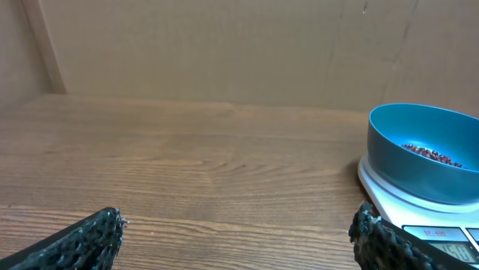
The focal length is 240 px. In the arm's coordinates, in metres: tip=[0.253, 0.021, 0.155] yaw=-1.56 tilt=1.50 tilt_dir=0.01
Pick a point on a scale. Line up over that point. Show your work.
Scale: at (419, 206)
Spot straight below the gripper: below the image
Gap right in the image ~ 0.225 m
Gap up in the image ~ 0.146 m
Image right, in the arm's axes = (cos(yaw), sin(yaw)) = (cos(-1.56), sin(-1.56)) = (0.011, -1.000)
Image up, in the arm's axes = (-sin(yaw), cos(yaw)) = (1.000, 0.011)
Move = gap right * image right + gap up * image up = 0.225 * (0.011, -1.000) + 0.146 * (1.000, 0.011) = (0.148, -0.223) m
Target = tip + move = (0.253, 0.021) + (0.148, -0.223) = (0.401, -0.202) m
Length of the move = sqrt(0.148**2 + (-0.223)**2) = 0.268 m
Lined up to begin with (within 0.02 m)? 0.268 >= 0.02, so no
